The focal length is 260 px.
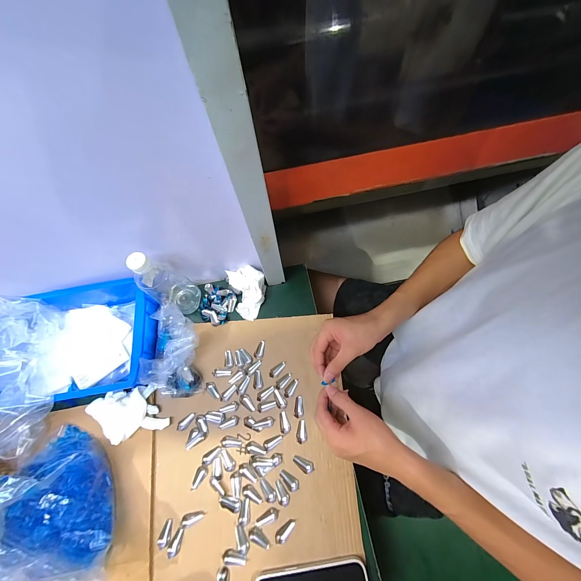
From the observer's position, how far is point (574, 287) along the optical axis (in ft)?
0.683

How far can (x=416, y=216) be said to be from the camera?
39.82 inches

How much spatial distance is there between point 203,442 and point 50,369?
34.0 cm

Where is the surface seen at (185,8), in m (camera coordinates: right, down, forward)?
(-0.071, -0.191, 0.177)

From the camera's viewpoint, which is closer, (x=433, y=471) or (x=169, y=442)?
(x=433, y=471)

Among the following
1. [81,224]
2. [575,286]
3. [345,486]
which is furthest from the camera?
[345,486]

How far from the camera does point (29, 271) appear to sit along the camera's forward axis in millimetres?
463

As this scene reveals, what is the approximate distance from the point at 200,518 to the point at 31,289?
0.519m

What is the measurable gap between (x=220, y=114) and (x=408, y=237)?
901 mm

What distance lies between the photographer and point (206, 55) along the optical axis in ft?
0.658

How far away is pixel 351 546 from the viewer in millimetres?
397

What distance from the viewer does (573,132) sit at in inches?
16.75

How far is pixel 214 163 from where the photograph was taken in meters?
0.332

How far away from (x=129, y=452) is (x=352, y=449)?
399 mm

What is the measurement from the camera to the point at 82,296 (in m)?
0.540

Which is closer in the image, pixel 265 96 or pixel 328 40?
pixel 328 40

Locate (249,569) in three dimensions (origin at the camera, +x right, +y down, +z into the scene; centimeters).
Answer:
(-6.1, 41.6, 39.0)

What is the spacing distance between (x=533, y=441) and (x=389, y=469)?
0.545ft

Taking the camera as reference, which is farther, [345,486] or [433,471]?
[345,486]

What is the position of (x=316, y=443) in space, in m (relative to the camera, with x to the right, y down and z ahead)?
(0.045, 0.265, 0.453)

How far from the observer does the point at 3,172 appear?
0.295 metres

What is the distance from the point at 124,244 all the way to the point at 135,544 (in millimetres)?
483

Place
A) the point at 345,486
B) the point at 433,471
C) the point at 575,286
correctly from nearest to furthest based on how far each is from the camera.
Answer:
the point at 575,286, the point at 433,471, the point at 345,486
